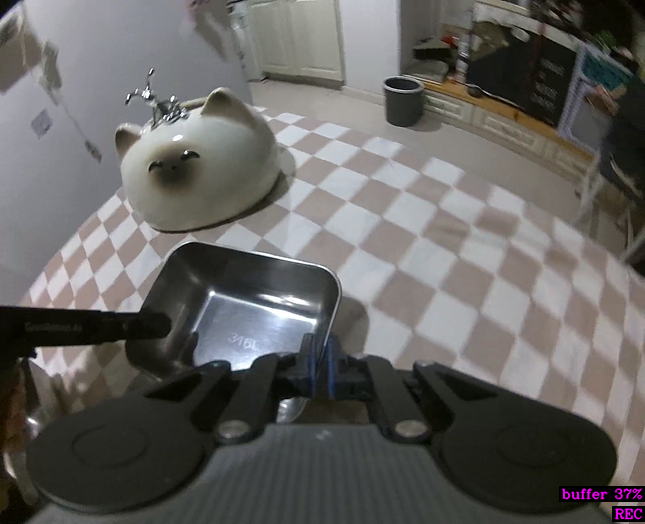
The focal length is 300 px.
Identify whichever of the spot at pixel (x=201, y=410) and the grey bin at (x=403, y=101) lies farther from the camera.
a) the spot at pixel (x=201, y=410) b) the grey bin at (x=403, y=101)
b
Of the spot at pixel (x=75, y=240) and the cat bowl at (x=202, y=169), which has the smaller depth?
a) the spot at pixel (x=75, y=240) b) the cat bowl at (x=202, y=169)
b
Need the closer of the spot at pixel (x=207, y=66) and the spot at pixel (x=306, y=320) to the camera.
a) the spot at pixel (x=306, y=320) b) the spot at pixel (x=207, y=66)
a
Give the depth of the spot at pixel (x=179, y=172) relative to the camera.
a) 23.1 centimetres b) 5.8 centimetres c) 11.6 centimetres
a
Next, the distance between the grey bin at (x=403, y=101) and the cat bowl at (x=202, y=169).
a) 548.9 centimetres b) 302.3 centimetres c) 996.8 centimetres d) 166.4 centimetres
d
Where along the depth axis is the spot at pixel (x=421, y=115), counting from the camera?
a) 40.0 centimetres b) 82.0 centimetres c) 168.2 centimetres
c
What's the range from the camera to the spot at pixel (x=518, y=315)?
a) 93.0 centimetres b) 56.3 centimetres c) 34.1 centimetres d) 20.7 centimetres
d
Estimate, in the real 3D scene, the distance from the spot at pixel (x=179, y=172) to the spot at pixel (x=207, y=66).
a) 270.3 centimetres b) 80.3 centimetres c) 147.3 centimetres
b
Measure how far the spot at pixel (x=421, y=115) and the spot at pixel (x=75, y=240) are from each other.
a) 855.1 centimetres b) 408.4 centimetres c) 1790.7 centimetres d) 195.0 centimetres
d
